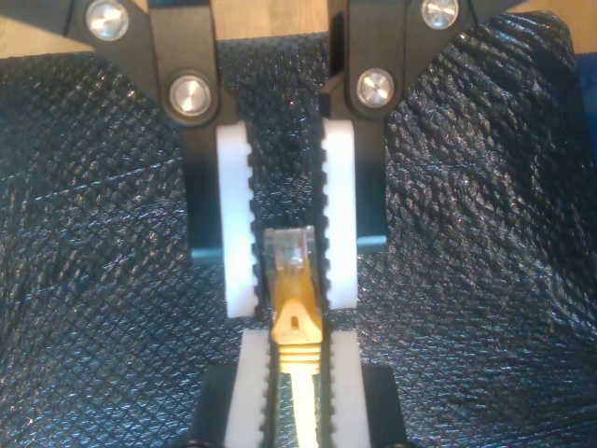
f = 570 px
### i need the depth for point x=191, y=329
I'd estimate 42.1 centimetres.

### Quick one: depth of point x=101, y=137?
43.7 centimetres, roughly.

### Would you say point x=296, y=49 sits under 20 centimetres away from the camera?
No.

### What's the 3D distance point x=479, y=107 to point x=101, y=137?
It's about 29.7 centimetres.

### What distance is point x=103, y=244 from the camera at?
Estimated at 42.7 centimetres.

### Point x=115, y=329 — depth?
It's about 41.8 centimetres away.

